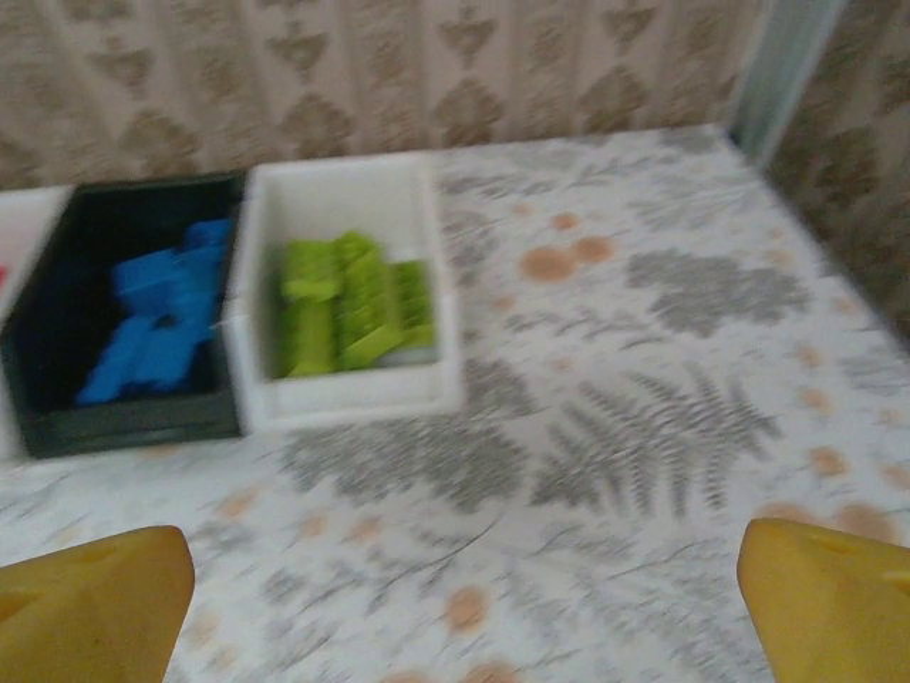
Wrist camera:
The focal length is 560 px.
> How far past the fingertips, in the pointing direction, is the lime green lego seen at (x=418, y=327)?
About 25.3 cm
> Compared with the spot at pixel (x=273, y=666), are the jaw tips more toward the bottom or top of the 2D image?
Top
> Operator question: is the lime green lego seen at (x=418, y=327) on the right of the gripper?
No
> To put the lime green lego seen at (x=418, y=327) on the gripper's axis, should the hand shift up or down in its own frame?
Down
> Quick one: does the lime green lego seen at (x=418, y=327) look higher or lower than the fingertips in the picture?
Higher
